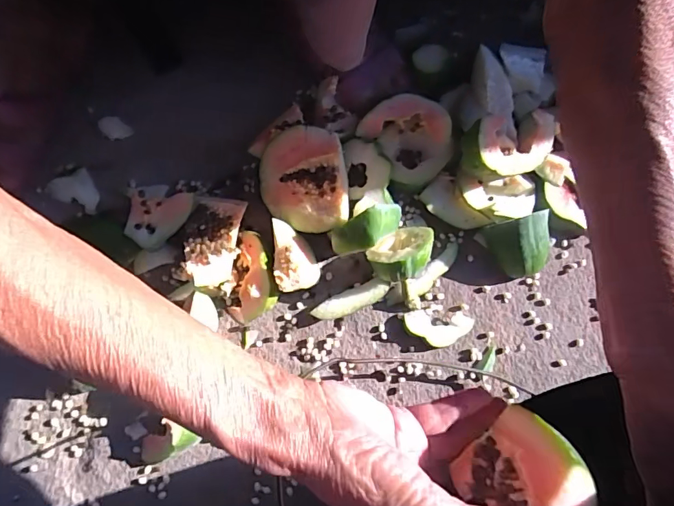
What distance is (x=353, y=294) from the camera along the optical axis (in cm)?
46.3

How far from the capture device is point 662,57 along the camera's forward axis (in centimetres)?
23.1

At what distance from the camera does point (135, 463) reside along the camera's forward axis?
435mm

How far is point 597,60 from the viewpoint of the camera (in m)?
0.24

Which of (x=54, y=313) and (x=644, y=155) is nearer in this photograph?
(x=54, y=313)

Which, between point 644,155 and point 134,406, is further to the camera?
point 134,406

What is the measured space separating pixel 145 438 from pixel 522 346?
0.38m

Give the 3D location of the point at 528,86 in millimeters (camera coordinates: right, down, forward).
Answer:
(209, -182, 502)

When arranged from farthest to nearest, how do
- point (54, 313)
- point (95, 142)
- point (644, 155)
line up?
1. point (95, 142)
2. point (644, 155)
3. point (54, 313)

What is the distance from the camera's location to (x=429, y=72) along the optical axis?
0.50m

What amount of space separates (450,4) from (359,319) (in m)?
0.38

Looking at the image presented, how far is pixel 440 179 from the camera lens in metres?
0.49

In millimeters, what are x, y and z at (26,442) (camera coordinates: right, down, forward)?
(-297, 181, 441)

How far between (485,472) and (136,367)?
19.6cm

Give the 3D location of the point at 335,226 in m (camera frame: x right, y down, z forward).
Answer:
(-0.002, -0.026, 0.445)

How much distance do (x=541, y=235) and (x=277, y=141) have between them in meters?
0.28

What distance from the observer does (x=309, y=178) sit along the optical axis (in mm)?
445

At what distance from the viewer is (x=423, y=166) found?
18.53 inches

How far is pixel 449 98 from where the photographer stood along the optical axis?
0.49m

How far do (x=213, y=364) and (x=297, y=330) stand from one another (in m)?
0.26

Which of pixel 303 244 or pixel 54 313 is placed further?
pixel 303 244

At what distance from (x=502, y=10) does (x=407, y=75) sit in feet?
0.50

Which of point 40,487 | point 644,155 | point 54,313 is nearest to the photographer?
point 54,313
